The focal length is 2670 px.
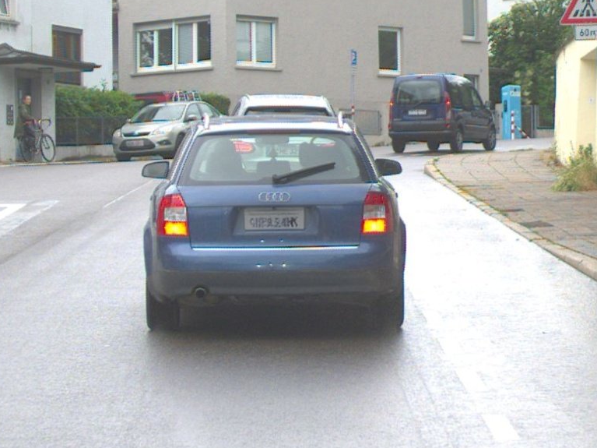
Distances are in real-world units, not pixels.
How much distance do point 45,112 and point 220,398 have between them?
52.6 m

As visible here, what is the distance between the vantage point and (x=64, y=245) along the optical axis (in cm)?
2591

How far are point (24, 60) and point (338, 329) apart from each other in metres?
50.7

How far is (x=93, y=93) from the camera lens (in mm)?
71184

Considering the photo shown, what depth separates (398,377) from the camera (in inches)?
576

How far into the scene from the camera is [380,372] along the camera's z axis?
49.5ft

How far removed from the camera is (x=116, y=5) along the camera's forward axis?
2931 inches

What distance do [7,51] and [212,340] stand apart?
51179mm

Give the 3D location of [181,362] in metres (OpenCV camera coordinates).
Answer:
(-0.68, 0.80, 15.55)

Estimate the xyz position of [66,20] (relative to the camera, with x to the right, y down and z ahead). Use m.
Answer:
(-6.25, -5.43, 71.75)

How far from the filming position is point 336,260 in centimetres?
1652

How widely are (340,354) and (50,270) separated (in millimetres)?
7165

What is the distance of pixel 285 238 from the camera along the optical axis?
16.6 m

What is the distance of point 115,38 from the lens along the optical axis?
7443 cm

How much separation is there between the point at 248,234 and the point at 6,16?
5232 cm

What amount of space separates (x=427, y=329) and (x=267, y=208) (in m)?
1.57

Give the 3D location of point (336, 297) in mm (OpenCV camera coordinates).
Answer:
(242, 457, 16745)

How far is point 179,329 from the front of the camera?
679 inches
